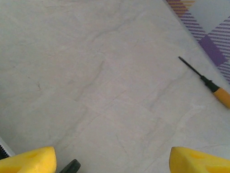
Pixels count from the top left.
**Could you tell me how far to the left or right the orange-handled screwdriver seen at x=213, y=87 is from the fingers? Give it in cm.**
22.1cm right

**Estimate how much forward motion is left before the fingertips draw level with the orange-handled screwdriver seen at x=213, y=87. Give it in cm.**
~27.5cm

